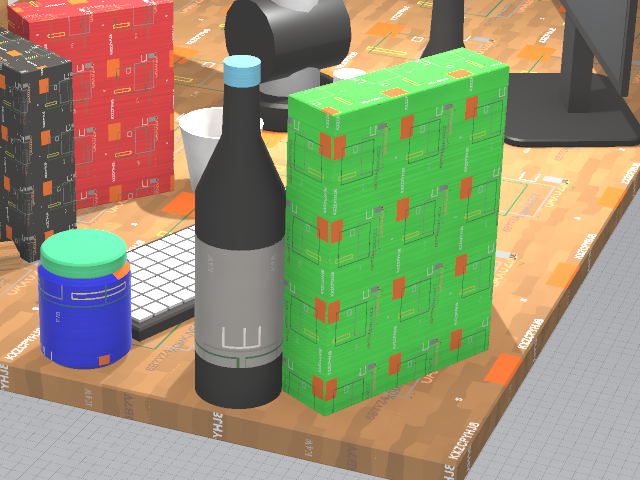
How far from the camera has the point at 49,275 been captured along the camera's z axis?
165.4 cm

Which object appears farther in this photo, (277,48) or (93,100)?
(277,48)

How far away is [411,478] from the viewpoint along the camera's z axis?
158.0 centimetres

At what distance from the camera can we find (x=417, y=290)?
64.71 inches

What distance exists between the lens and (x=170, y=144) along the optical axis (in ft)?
6.615

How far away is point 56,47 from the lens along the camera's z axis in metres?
1.906

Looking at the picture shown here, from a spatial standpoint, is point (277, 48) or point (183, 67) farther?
point (183, 67)

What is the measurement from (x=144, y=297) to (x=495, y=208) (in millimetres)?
343

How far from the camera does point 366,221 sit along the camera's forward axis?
61.84 inches

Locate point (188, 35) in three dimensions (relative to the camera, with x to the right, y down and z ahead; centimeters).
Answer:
(-17.2, -26.8, 249.6)

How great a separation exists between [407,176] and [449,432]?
0.717ft

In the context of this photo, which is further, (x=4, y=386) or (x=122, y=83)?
(x=122, y=83)

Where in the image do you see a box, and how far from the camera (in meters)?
(391,225), 1.593 meters

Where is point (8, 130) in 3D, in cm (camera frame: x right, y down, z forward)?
(-29.9, -10.5, 183.4)

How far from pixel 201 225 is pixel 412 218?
0.586 feet

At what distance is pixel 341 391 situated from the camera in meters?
1.624

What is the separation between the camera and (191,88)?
2.321 meters

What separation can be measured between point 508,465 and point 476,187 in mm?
1536
